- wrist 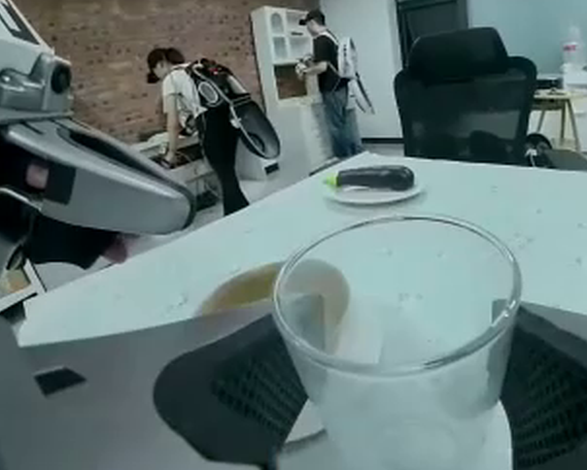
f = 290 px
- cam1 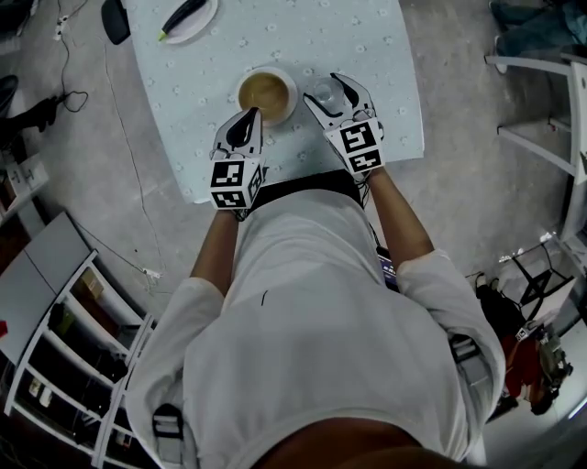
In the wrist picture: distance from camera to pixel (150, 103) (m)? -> 2.71 meters
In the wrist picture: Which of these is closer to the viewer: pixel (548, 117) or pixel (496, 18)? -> pixel (548, 117)
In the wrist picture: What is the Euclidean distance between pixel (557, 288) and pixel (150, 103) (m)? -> 3.23 meters
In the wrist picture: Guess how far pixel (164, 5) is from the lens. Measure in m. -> 2.44 meters
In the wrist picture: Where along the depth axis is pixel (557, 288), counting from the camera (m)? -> 0.20 meters
